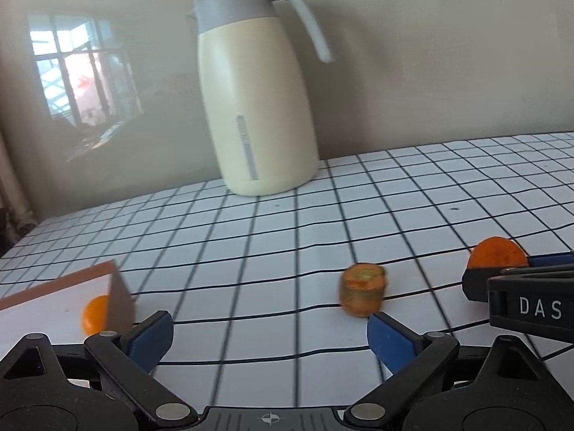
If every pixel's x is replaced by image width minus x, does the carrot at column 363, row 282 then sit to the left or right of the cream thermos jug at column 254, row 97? left
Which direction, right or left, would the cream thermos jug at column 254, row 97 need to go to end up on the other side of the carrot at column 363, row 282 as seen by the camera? right
